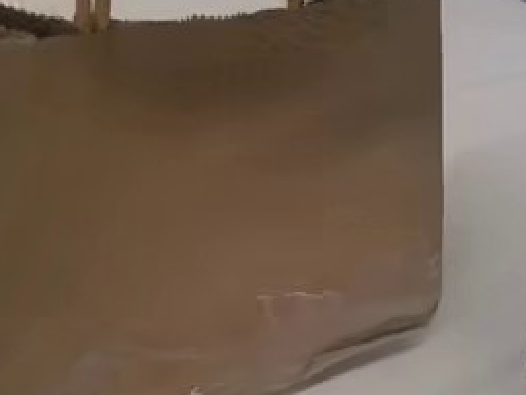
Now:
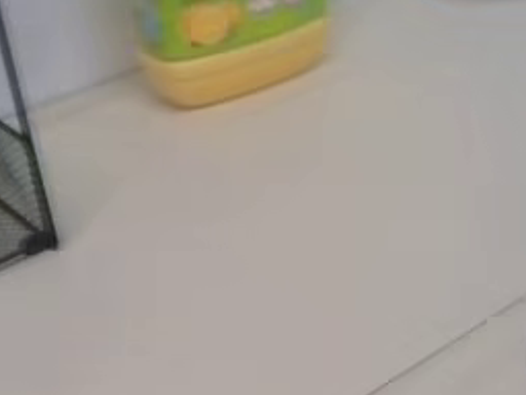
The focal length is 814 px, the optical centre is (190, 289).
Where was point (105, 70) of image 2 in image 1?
out of view
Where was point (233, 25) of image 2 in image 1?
out of view
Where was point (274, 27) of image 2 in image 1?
out of view
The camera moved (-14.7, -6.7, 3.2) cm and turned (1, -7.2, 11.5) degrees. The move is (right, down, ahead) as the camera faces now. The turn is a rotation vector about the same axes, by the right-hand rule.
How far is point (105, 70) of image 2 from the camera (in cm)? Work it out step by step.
In image 1: out of view, so can't triangulate
Depth by eye ~ 63.1 cm
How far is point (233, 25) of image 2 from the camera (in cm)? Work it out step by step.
In image 1: out of view, so can't triangulate
Depth by eye ~ 55.2 cm
